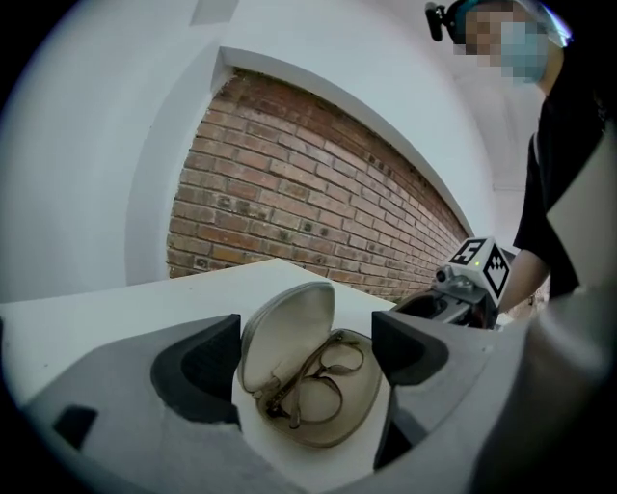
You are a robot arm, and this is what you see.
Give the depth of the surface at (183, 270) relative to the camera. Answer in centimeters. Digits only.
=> 45.0
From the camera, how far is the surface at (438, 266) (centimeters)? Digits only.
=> 108.8
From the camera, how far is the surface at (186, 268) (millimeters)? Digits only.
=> 453
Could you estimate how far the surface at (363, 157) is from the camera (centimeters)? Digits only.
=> 60.7
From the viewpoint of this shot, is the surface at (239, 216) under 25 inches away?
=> yes
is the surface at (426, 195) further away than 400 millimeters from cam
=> yes
